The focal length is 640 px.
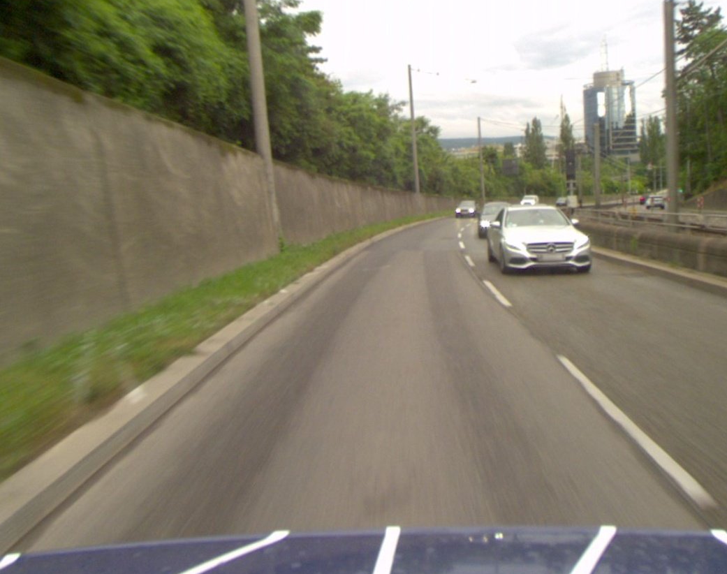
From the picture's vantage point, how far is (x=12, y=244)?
19.0ft

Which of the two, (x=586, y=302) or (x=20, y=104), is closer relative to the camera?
(x=20, y=104)

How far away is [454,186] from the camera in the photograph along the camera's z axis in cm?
6903

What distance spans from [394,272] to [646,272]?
5.55m

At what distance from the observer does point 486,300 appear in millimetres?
10788

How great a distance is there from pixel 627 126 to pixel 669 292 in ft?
113

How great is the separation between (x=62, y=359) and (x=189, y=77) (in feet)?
25.5

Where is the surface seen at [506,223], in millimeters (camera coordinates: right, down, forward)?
(3712, -1654, 16014)

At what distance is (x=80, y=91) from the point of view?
9.57 m

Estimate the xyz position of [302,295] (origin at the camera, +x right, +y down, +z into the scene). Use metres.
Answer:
(-1.00, 0.11, 11.09)

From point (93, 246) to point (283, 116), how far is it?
13.9m

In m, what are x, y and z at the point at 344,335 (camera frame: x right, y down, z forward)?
(-0.21, 0.57, 8.17)

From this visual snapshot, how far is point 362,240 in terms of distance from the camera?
74.4 ft

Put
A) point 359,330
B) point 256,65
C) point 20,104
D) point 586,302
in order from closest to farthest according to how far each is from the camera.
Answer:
point 20,104 < point 359,330 < point 586,302 < point 256,65

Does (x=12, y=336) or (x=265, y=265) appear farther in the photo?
(x=265, y=265)

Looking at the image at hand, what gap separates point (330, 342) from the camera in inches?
309

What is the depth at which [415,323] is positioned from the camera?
890cm

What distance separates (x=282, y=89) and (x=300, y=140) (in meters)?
7.36

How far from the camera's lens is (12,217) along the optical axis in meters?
5.81

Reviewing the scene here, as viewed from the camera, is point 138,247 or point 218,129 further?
point 218,129

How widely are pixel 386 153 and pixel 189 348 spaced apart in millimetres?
34425

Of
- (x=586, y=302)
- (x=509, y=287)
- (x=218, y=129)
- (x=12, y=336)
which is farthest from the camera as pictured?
(x=218, y=129)

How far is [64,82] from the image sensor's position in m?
9.27
